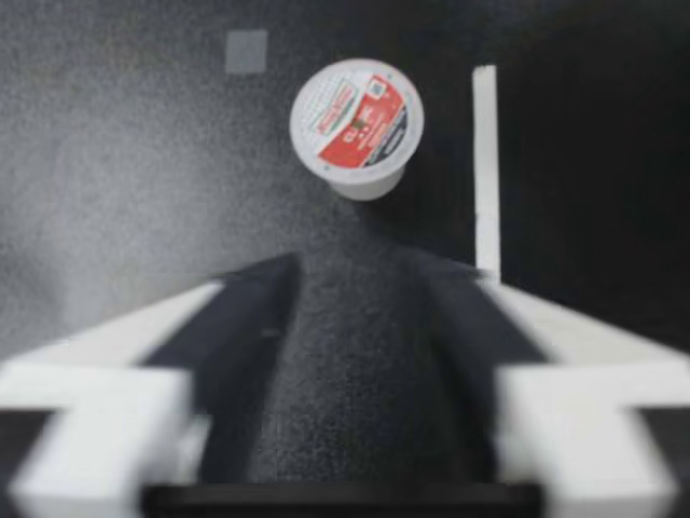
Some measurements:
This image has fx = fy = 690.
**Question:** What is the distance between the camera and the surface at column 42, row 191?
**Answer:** Roughly 31.0 cm.

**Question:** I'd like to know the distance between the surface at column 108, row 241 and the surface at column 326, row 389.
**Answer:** I'd say 11.6 cm.

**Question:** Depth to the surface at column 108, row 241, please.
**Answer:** That's 30.2 cm.

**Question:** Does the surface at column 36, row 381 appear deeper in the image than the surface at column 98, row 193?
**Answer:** No.

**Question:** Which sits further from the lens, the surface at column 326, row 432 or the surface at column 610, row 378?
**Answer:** The surface at column 326, row 432 is farther.

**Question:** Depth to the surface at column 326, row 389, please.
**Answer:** That's 28.0 cm.

